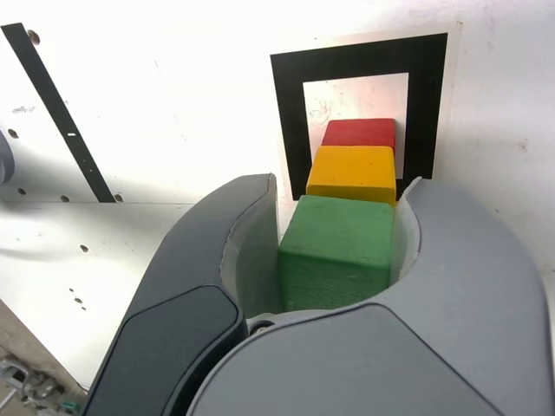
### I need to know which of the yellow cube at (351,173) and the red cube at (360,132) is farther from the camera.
the red cube

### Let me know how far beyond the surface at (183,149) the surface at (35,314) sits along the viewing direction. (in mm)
roughly 239 mm

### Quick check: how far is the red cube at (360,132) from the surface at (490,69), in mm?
roughly 74 mm

